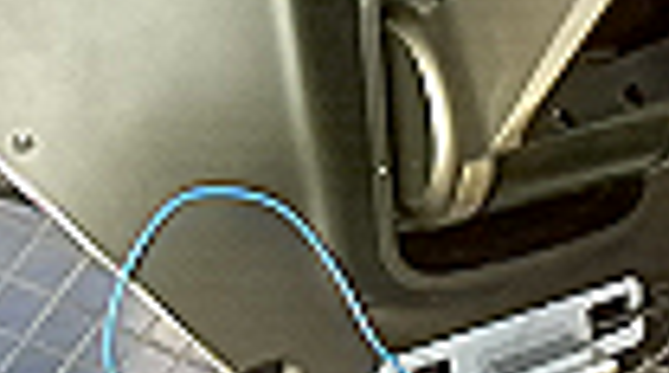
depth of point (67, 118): 11.8 inches
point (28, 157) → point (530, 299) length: 12.8 inches
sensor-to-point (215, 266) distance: 13.1 inches
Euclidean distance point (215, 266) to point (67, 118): 4.4 inches
